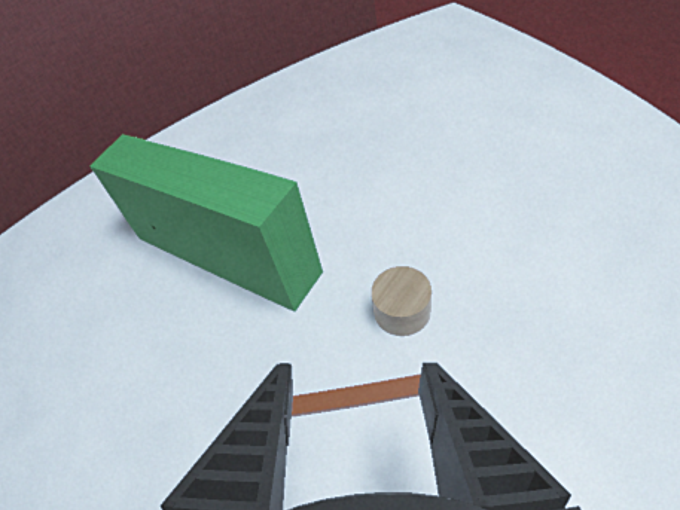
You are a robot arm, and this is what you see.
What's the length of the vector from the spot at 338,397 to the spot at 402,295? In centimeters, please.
6.4cm

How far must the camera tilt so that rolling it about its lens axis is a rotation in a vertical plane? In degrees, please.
51 deg

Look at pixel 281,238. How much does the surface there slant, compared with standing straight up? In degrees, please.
0 deg

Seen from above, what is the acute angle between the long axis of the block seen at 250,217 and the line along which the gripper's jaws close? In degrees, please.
32 deg

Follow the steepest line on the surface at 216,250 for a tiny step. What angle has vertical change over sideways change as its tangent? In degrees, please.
90 deg

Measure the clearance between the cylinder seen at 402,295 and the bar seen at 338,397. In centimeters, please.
2.5cm

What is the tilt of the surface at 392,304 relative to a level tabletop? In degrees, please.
0 deg

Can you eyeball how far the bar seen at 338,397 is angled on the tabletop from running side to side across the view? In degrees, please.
7 deg

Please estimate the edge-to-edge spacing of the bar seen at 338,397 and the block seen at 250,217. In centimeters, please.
5.4cm

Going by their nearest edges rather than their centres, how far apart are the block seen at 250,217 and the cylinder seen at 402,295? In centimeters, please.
4.0cm

